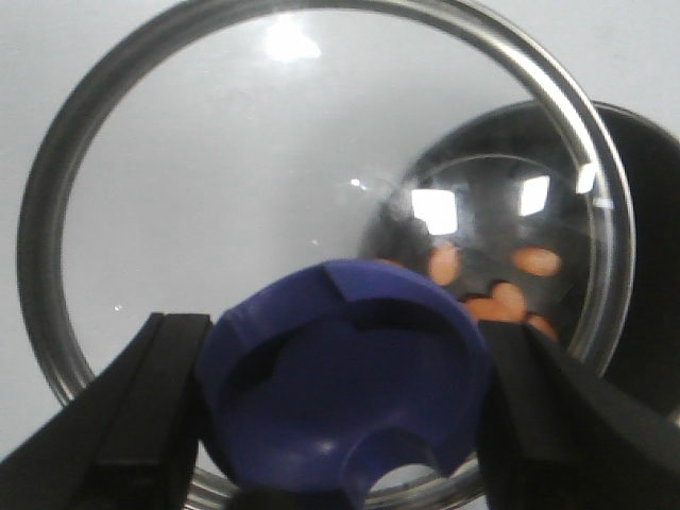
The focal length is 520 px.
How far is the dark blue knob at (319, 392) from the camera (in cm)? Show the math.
True size ≈ 5.1 cm
Edges: (207, 433), (479, 335)
Size in the image = √((479 - 207)² + (433 - 335)²) = 289 px
Distance = focal length × true size / size in the image = 520 × 5.1 / 289 = 9.2 cm
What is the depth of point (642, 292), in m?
0.307
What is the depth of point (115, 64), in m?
0.144
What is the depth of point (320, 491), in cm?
9.1
